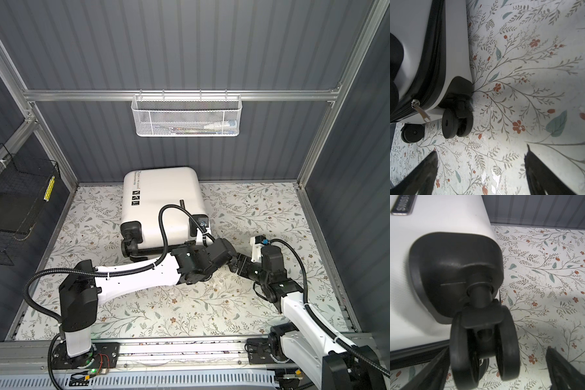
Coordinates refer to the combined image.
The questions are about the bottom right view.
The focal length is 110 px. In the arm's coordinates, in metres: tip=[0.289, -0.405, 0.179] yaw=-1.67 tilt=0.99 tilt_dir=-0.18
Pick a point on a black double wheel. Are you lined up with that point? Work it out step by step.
Black double wheel: at (485, 347)
Where the gripper would land, going straight down: (497, 355)
Offset right in the image ≈ -0.011 m
Offset up in the image ≈ 0.005 m
Image right, in the arm's axes = (cos(yaw), sin(yaw)) = (cos(-1.67), sin(-1.67)) = (-0.099, -0.995)
Image up, in the arm's axes = (-sin(yaw), cos(yaw)) = (0.995, -0.099)
Move = offset right · image right + offset up · image up = -0.011 · (-0.099, -0.995) + 0.005 · (0.995, -0.099) = (0.006, 0.010) m
Goal = tip + move = (0.289, -0.405) + (0.006, 0.010) = (0.295, -0.395) m
Length of the move = √(0.006² + 0.010²) = 0.012 m
Lined up (within 0.02 m)? 0.012 < 0.02, so yes
